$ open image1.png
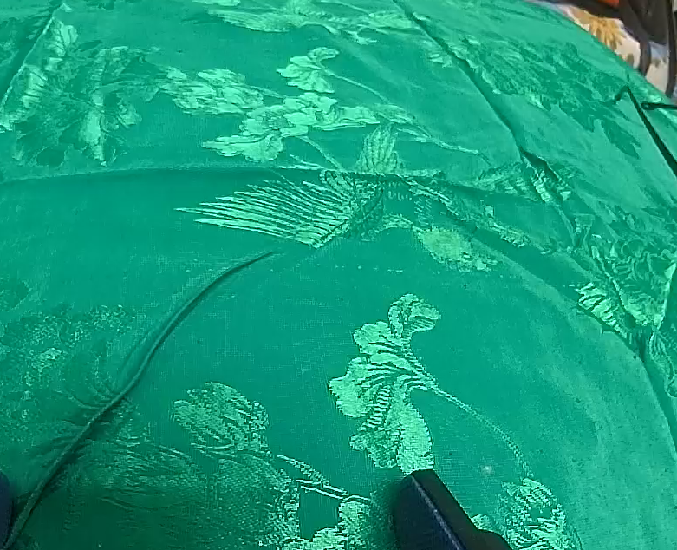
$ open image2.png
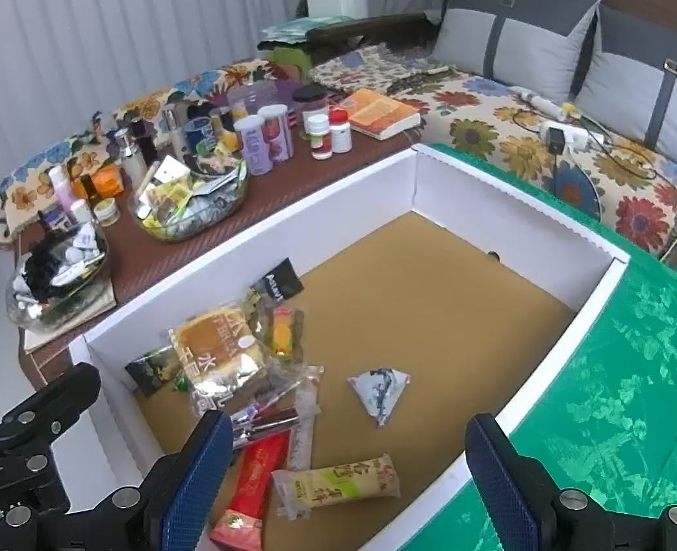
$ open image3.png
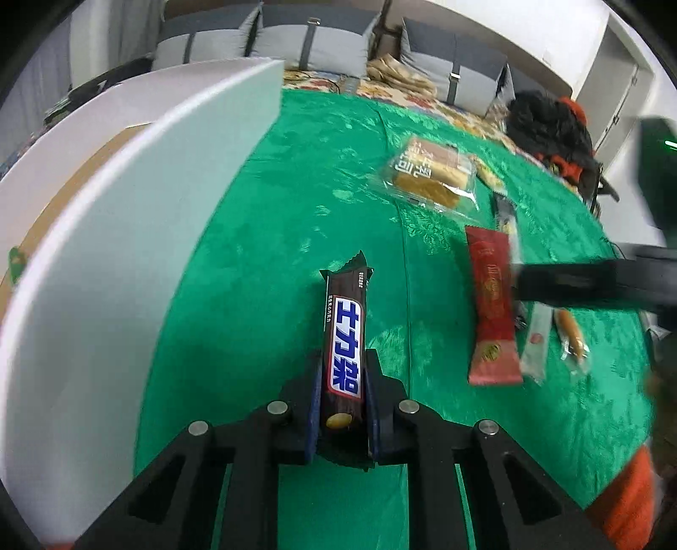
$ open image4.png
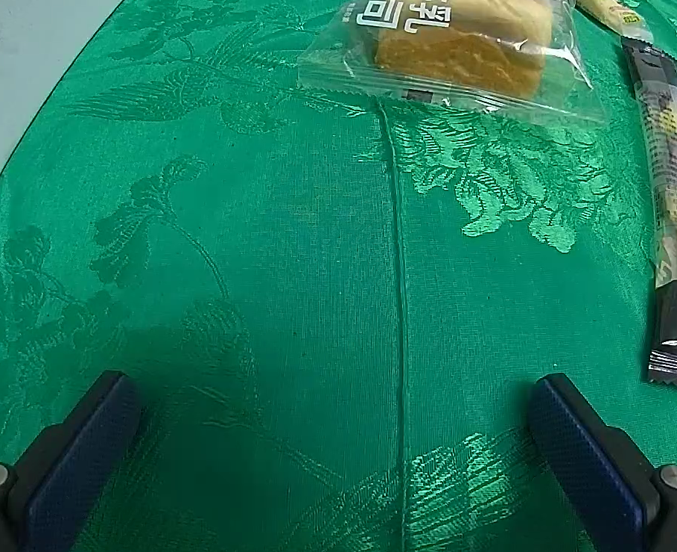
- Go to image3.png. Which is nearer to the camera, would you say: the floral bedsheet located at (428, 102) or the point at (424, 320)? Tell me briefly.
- The point at (424, 320) is closer.
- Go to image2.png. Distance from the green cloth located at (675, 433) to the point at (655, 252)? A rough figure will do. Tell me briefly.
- Roughly 546 mm.
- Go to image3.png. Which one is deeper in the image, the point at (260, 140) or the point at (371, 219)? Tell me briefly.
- It would be the point at (260, 140).
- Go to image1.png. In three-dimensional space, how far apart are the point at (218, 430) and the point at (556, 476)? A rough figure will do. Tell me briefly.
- approx 92 mm
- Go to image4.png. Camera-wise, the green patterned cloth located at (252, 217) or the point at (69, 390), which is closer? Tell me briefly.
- The point at (69, 390), by the look of it.
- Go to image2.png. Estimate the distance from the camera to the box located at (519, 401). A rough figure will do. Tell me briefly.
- It's about 251 mm away.
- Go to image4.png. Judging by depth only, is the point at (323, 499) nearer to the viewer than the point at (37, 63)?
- Yes
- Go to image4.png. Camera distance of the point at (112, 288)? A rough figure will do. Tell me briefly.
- 130 mm from the camera.
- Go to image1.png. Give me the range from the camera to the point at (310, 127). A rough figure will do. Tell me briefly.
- That's 221 mm.
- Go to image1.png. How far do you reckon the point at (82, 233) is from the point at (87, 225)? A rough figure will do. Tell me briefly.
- About 4 mm.
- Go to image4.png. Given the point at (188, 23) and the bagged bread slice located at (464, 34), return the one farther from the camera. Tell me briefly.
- The point at (188, 23) is the farther one.
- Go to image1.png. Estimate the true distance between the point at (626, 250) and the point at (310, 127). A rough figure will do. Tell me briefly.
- Approximately 147 mm.
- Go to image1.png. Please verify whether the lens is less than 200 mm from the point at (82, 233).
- Yes
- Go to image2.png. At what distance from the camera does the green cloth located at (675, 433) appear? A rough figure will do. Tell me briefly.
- 291 mm or so.
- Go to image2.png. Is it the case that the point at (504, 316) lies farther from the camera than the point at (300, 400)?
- Yes
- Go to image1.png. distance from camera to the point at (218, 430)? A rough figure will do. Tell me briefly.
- Roughly 121 mm from the viewpoint.
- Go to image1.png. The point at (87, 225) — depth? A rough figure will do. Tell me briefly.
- 159 mm, roughly.
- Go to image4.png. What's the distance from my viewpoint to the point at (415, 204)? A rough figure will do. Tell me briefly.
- Its depth is about 148 mm.
